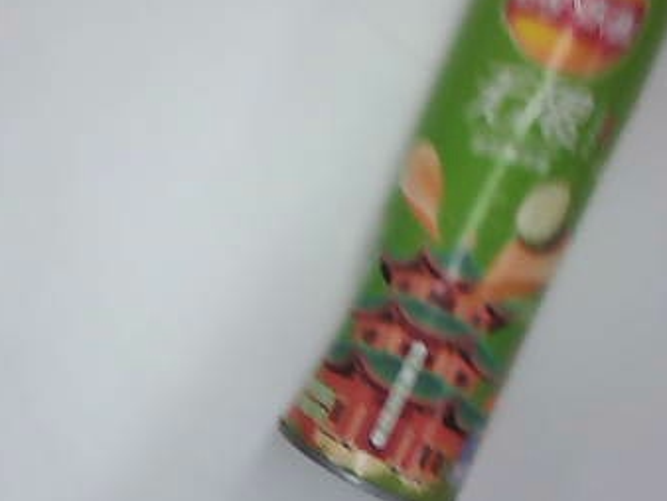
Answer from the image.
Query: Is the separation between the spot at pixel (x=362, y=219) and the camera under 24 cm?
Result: no
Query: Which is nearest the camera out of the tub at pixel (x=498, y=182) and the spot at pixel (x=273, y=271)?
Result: the tub at pixel (x=498, y=182)
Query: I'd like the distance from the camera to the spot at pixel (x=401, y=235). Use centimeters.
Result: 29.6 cm
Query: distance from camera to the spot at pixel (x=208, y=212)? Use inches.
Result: 14.5 in
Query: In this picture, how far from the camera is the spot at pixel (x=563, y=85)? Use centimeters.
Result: 28.8 cm
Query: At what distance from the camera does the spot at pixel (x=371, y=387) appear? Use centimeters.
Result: 28.9 cm
